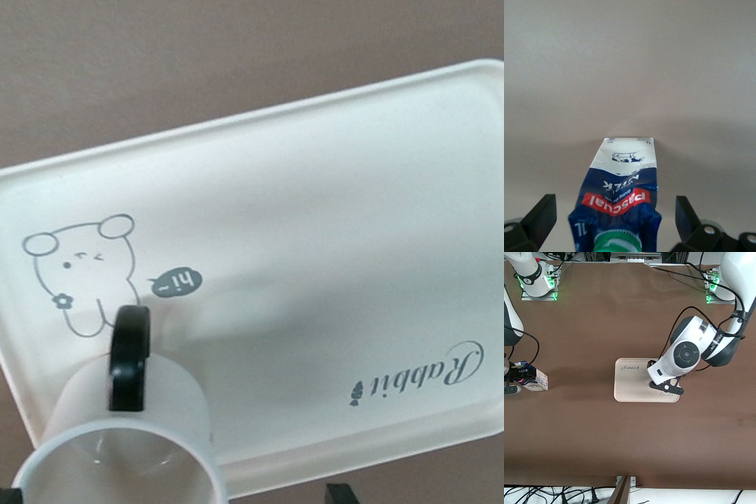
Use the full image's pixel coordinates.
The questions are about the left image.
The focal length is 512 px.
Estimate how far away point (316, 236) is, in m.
0.280
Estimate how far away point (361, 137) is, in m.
0.265
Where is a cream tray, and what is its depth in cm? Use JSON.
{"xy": [377, 248], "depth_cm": 28.5}
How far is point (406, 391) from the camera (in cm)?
31.6
